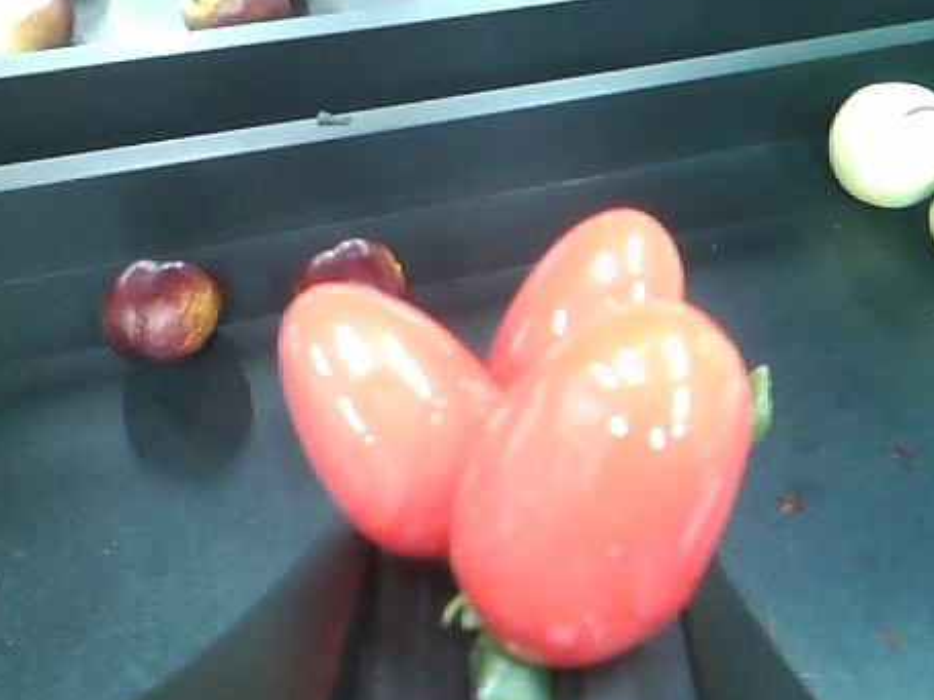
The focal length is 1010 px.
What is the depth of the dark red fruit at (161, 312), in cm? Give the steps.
True size ≈ 5.6 cm
Endpoints: (158, 362), (165, 262)
Apparent size = √((165 - 158)² + (362 - 262)²) = 100 px
Distance from the camera = focal length × true size / apparent size = 1010 × 5.6 / 100 = 56.6 cm
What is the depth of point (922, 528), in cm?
52.3
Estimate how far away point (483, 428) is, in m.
0.10
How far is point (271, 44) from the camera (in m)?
0.70
